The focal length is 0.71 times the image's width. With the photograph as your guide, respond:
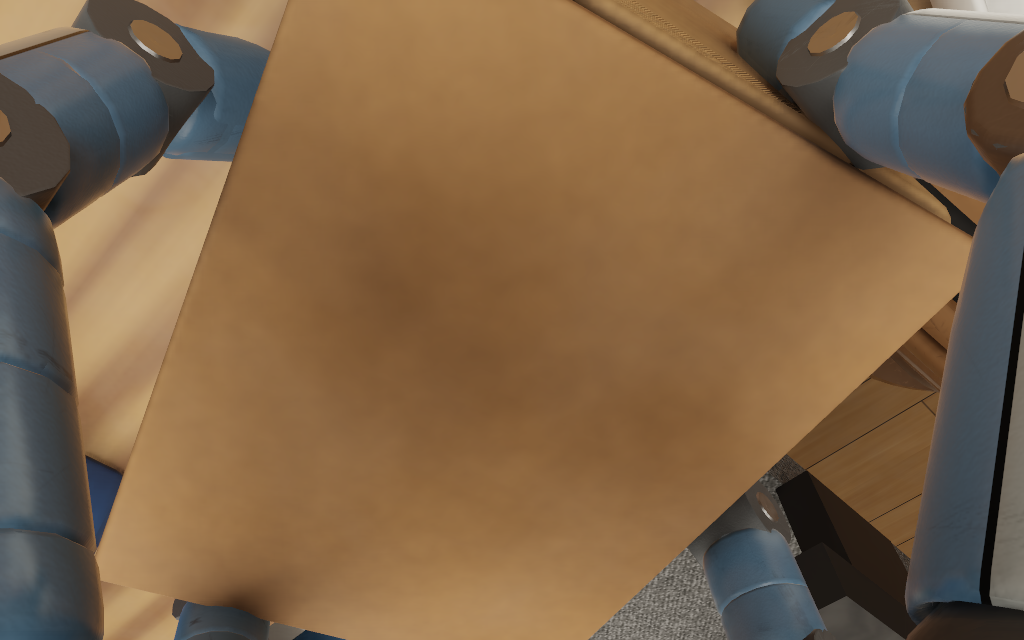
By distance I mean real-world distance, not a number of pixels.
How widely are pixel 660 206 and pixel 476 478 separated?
69 mm

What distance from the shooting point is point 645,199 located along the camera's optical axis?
4.49 inches

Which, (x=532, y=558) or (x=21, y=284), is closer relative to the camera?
(x=21, y=284)

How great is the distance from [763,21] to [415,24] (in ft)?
0.214

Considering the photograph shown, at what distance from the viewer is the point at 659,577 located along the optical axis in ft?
2.886

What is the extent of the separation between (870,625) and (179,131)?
2.122ft

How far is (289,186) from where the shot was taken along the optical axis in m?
0.110

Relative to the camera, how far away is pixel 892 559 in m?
0.806

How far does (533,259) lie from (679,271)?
2.5 cm

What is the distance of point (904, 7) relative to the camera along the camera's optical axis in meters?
0.103

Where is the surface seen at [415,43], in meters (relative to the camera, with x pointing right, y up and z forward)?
(-0.013, 0.037, 0.099)

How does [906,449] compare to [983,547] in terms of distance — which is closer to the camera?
[983,547]

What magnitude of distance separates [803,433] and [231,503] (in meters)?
0.117

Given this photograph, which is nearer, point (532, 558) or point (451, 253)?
point (451, 253)

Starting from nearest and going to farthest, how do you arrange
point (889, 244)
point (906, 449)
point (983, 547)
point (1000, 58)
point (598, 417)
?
point (983, 547) < point (1000, 58) < point (889, 244) < point (598, 417) < point (906, 449)

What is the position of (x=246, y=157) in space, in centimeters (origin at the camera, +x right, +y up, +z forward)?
(-3.9, 2.4, 10.7)

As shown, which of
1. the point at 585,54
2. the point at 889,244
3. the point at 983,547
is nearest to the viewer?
the point at 983,547

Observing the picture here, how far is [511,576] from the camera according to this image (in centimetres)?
17.1

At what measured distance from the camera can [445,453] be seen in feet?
0.477

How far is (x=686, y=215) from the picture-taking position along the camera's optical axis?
116 mm

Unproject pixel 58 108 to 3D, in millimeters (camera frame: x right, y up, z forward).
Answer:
(-54, 25, 86)

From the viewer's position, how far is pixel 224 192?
0.363 feet

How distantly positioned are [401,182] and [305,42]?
0.023m
